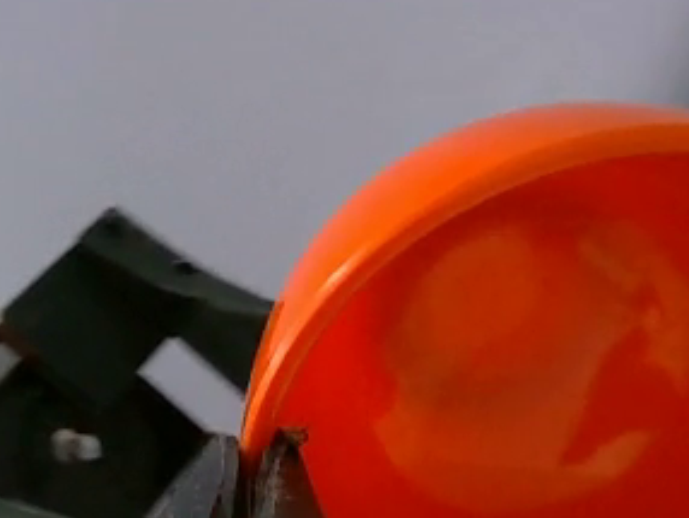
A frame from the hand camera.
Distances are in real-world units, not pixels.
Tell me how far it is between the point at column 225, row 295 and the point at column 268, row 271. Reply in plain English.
The estimated distance from the point at column 268, row 271 to the point at column 225, row 295 is 17.7 in.
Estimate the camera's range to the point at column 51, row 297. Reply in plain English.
The distance from the camera to the point at column 51, row 297 is 13.0 in.
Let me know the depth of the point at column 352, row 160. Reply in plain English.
The distance between the camera and the point at column 352, row 160 comes out to 30.0 in.
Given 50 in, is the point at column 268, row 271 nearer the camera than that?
Yep
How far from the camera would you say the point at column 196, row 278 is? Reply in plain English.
The camera is separated from the point at column 196, row 278 by 13.0 in.
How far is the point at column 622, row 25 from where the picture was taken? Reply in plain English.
The distance from the camera to the point at column 622, row 25 is 30.6 in.
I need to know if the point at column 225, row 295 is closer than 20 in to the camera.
Yep
